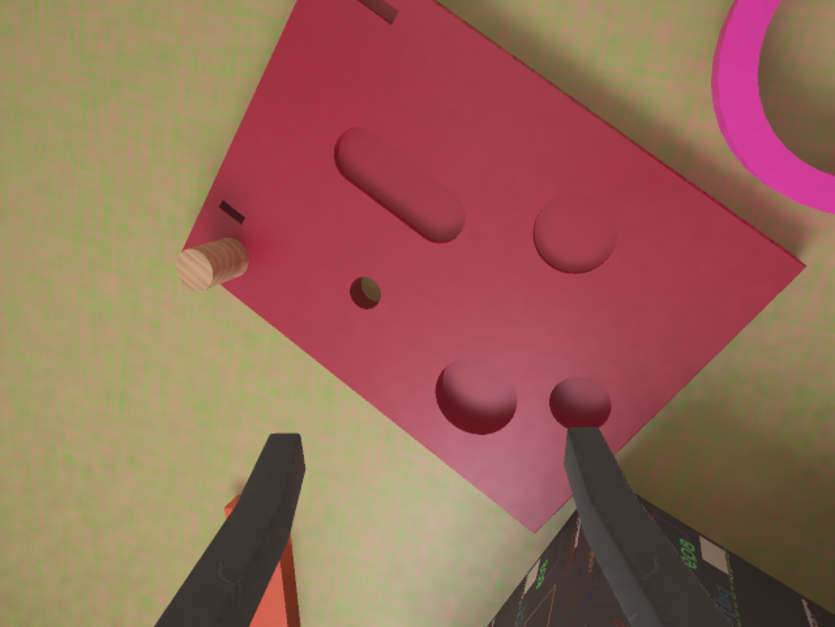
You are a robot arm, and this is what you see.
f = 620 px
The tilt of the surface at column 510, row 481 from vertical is 90 deg.
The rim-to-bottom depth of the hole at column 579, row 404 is 0.5 inches.
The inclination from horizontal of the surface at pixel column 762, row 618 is 90 deg.
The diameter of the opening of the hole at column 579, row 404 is 1.0 inches.
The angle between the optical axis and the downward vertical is 26 deg.
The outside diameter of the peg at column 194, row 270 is 0.8 inches.
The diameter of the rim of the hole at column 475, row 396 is 1.5 inches.
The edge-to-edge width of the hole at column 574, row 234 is 1.3 inches.
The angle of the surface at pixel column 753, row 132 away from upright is 90 deg.
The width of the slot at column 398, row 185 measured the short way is 0.9 inches.
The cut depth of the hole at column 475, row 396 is 0.5 inches.
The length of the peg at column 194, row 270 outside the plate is 1.1 inches.
